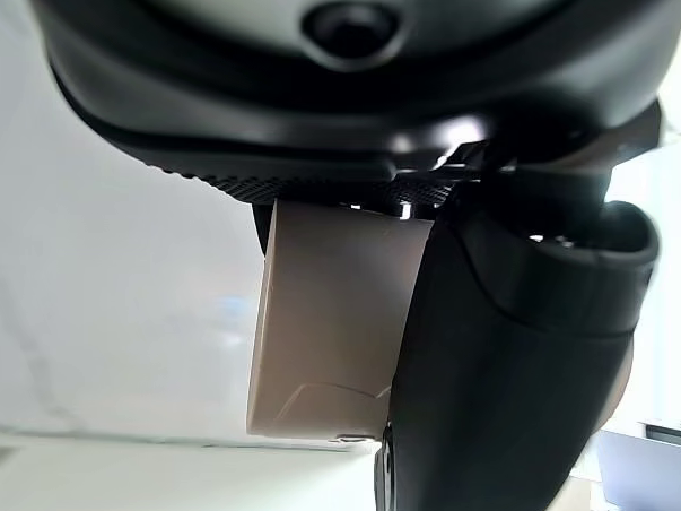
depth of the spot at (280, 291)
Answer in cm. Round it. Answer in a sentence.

The spot at (280, 291) has a depth from the camera of 8 centimeters.

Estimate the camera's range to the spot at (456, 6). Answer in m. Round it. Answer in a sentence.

The spot at (456, 6) sits 0.04 meters from the camera.

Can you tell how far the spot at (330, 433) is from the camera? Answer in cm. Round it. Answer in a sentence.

The distance from the camera to the spot at (330, 433) is 9 centimeters.

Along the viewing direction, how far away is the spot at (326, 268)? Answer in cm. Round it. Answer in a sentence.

From the viewpoint of this photo, the spot at (326, 268) is 9 centimeters away.

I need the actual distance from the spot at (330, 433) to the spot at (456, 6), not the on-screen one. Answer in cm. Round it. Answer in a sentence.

The actual distance between the spot at (330, 433) and the spot at (456, 6) is close to 9 centimeters.

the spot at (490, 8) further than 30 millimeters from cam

Yes.

